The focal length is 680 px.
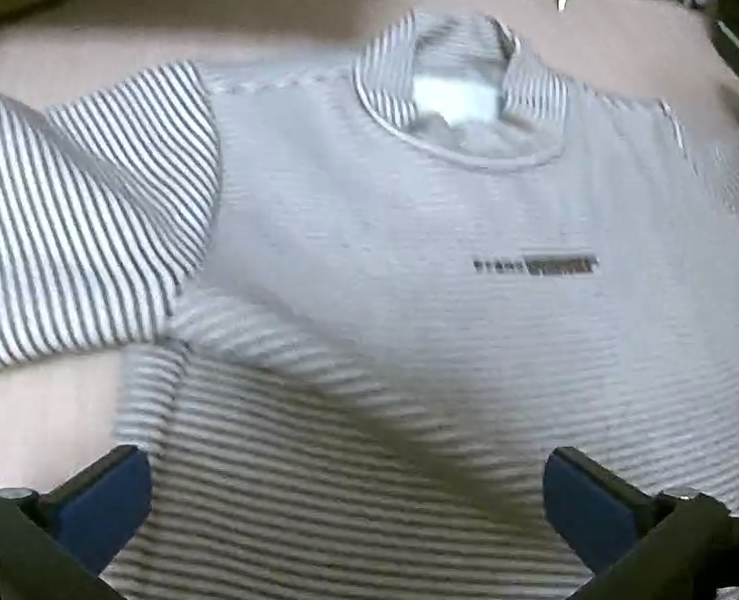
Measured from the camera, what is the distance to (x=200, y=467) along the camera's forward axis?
0.574 feet

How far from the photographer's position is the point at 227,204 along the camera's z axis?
241 millimetres

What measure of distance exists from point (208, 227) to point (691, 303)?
0.636 ft

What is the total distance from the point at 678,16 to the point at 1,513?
58.5cm

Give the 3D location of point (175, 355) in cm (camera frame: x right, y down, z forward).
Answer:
(-5.6, 1.6, 19.4)

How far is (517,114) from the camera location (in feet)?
1.030

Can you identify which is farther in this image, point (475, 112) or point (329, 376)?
point (475, 112)

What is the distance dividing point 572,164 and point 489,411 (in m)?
0.147

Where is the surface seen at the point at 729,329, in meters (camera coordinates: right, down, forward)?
(0.151, 0.013, 0.259)

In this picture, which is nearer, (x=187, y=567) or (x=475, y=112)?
(x=187, y=567)

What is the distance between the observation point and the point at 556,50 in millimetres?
393

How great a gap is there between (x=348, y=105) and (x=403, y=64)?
0.146 feet

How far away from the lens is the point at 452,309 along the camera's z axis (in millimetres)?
229

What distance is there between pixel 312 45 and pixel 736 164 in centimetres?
23.3

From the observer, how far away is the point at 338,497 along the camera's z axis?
7.08 inches

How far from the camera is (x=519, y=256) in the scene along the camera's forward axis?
0.841 ft

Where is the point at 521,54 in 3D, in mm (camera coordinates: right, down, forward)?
(81, -129, 338)

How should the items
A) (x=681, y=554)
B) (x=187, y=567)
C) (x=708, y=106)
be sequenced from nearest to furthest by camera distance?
(x=681, y=554) → (x=187, y=567) → (x=708, y=106)

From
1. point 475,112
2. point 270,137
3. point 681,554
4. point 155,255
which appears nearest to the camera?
point 681,554

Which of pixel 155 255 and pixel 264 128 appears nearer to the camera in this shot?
pixel 155 255

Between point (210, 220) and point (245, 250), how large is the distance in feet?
0.061

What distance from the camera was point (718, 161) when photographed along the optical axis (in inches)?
12.99

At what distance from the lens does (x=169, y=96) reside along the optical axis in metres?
0.264
